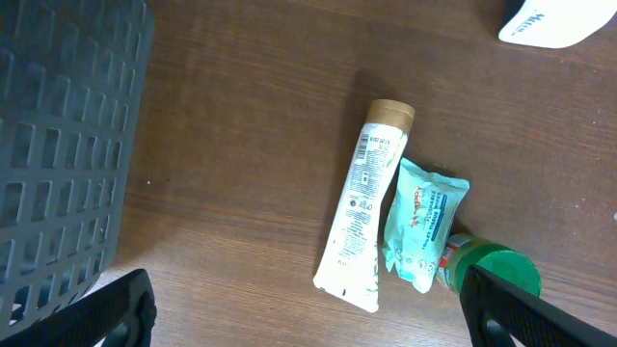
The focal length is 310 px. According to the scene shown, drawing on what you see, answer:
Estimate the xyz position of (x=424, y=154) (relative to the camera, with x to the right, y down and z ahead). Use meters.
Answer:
(0.132, -0.023, 0.360)

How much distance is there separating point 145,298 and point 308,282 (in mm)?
279

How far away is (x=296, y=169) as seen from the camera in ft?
1.17

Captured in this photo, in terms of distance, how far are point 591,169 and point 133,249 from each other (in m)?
0.54

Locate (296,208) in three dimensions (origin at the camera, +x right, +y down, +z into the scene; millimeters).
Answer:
(-15, 39, 355)

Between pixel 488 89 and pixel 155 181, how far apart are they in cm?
39.7

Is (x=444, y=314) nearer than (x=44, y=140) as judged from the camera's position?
No

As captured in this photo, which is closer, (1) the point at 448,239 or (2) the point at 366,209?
(2) the point at 366,209

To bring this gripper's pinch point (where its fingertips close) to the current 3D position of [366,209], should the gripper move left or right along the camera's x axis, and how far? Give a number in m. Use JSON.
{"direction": "right", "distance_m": 0.058}

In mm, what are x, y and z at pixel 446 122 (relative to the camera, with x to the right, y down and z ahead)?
(159, -60, 361)

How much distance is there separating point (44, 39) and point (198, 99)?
17.1 cm

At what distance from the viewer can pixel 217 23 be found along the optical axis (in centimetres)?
35.6

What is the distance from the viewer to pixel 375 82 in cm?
35.9

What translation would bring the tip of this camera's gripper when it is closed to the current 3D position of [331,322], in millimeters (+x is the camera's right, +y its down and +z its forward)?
(26, 135, 260)

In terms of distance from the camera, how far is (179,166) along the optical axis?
0.35 m

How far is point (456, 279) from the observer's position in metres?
0.30

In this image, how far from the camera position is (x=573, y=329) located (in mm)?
60

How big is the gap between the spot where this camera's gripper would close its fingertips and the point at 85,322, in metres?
0.06

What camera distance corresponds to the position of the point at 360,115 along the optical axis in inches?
14.11

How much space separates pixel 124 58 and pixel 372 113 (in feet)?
0.81

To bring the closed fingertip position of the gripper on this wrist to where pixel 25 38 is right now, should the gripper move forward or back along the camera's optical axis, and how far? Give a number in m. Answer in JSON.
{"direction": "forward", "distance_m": 0.078}

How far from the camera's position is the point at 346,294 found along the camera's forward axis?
327mm

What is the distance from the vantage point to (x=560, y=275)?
0.36 metres

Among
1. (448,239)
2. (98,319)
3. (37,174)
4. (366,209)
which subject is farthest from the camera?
(448,239)

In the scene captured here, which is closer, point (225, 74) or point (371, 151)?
point (371, 151)

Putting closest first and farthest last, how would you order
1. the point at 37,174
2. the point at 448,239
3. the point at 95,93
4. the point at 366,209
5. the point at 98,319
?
the point at 98,319, the point at 37,174, the point at 95,93, the point at 366,209, the point at 448,239

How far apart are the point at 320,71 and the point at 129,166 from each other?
0.792ft
